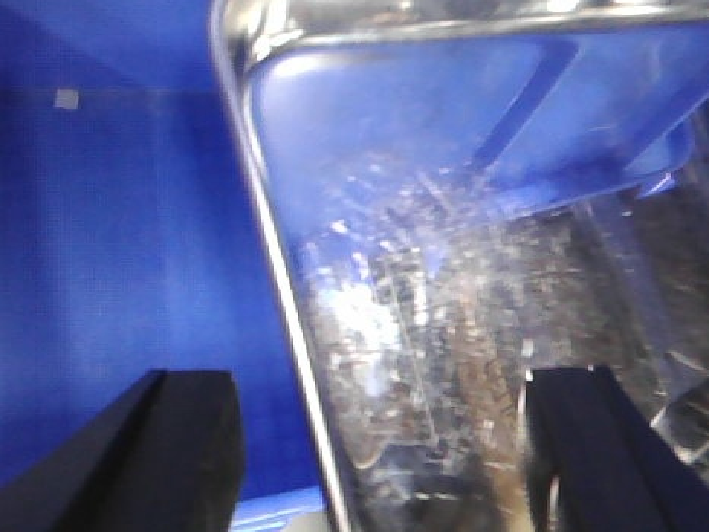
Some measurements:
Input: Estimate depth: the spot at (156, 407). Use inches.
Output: 4.3
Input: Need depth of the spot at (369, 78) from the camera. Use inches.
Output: 9.4
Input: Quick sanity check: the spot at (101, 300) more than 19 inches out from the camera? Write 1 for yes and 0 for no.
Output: 1
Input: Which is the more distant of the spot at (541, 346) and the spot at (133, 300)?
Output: spot at (133, 300)
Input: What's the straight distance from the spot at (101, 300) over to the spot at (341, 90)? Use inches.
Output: 19.8
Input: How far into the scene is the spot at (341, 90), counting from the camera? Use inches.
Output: 9.4
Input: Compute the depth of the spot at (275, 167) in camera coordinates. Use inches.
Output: 9.2
